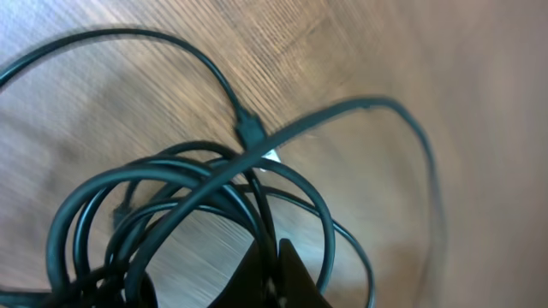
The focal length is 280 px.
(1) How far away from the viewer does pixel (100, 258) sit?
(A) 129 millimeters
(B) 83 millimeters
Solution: (A)
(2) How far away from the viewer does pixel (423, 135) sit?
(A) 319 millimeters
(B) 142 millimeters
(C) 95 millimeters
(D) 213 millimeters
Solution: (D)
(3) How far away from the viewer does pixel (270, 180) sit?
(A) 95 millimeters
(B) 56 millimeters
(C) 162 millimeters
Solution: (C)
